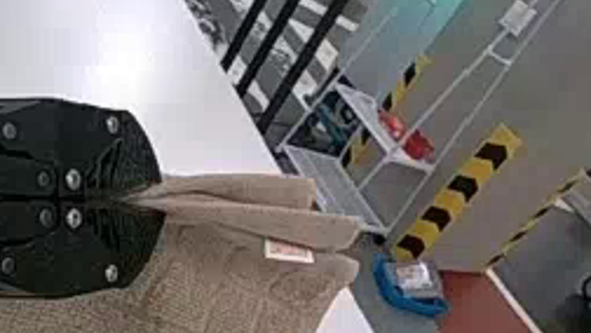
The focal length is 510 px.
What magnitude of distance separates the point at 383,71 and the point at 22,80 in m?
2.39

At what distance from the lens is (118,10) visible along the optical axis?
30.08 inches

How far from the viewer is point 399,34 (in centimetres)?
268.9

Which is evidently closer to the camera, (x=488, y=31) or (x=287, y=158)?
(x=488, y=31)

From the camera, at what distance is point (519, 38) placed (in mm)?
2109

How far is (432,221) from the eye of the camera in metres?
2.30

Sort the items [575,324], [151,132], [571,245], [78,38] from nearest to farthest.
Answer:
[151,132]
[78,38]
[575,324]
[571,245]

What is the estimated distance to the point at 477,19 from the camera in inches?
90.38

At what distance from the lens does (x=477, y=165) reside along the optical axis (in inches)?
84.66

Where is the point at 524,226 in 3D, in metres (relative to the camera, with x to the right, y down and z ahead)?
(1.239, 0.323, 2.653)

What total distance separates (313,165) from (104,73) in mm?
1942

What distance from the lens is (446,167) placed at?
2.27 metres

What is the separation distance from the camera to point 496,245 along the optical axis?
2.66 metres

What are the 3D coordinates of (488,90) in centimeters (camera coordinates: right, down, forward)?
(78.2, -30.7, 201.7)

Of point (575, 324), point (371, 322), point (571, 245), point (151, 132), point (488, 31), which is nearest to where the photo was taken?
point (151, 132)

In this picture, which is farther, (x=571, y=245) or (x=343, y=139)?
(x=571, y=245)

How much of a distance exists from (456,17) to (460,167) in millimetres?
732

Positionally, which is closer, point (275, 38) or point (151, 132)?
point (151, 132)

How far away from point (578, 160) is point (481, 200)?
0.56 m

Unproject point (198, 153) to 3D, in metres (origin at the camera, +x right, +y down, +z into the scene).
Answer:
(-0.105, -0.013, 0.570)

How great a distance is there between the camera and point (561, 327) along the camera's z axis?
9.515 feet

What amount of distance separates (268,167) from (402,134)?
1.67 metres

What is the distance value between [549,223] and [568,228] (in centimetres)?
46.2
